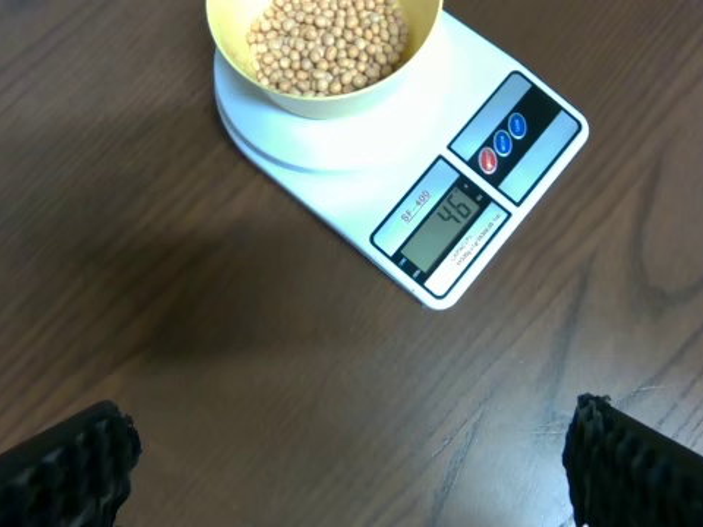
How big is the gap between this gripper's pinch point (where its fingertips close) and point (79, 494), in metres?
0.049

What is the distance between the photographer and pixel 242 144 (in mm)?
286

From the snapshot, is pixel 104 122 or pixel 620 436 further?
pixel 104 122

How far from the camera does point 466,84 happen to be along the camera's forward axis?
28.8cm

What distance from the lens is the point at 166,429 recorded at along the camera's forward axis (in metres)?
0.278

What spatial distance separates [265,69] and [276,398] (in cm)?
18.9

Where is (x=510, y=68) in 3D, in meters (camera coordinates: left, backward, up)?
(-0.097, -0.290, 0.120)

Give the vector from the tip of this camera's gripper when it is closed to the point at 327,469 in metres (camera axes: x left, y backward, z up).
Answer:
(0.013, -0.174, -0.083)

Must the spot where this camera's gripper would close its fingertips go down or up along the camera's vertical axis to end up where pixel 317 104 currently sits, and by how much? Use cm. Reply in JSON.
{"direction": "up", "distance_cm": 11.2}

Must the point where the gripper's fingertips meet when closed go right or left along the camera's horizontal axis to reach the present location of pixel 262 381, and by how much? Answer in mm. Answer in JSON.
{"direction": "left", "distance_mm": 52}

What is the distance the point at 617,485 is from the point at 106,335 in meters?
0.287

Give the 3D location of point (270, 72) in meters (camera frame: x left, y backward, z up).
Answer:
(0.046, -0.267, 0.107)

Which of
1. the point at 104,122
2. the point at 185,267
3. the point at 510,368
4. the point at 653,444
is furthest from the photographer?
the point at 104,122

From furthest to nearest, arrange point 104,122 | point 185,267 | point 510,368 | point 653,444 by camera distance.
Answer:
point 104,122
point 185,267
point 510,368
point 653,444

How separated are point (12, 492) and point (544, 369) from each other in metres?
0.263

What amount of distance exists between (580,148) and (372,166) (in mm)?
136

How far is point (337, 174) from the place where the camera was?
10.98 inches

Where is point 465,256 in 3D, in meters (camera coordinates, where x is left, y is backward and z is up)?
(-0.065, -0.274, 0.004)

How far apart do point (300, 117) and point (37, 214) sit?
189mm

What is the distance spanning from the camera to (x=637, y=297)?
280 mm

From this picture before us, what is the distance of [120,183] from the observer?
12.27 inches

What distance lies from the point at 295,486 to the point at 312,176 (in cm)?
17.8

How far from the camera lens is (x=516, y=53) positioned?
316mm

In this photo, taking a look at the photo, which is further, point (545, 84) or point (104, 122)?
point (104, 122)

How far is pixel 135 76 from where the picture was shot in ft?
1.074

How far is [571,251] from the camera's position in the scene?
0.941 ft

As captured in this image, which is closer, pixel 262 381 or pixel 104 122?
pixel 262 381
